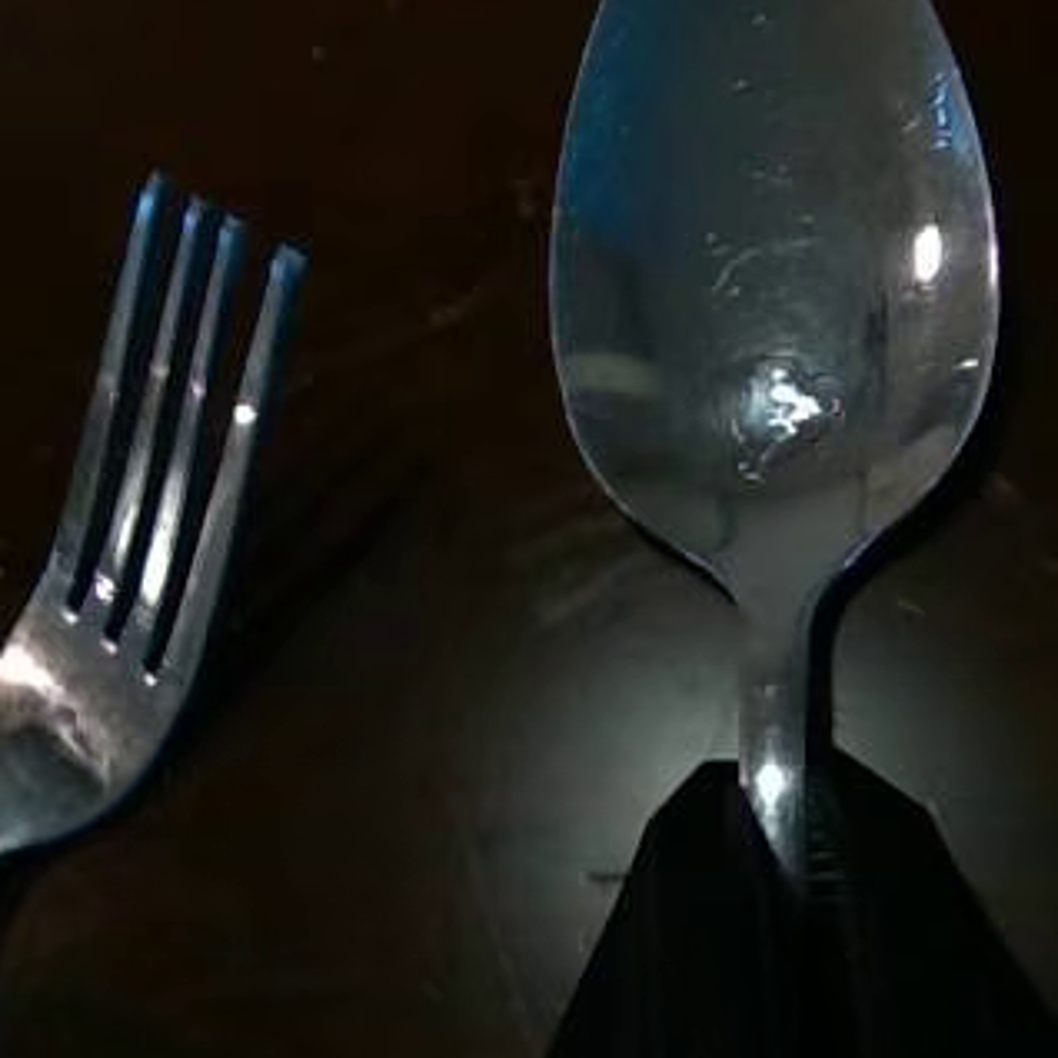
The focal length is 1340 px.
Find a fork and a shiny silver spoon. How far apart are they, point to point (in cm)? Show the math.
Fork: at (74, 716), depth: about 12.8 cm
Shiny silver spoon: at (776, 284), depth: about 11.5 cm
Difference across the image: about 7.6 cm
Depth difference = 12.8 - 11.5 = 1.3 cm
Distance = sqrt(difference across the image^2 + depth difference^2) = sqrt(7.6^2 + 1.3^2) = 7.7 cm
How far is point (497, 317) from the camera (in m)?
0.12
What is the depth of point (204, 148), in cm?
16.7
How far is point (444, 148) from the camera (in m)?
0.15
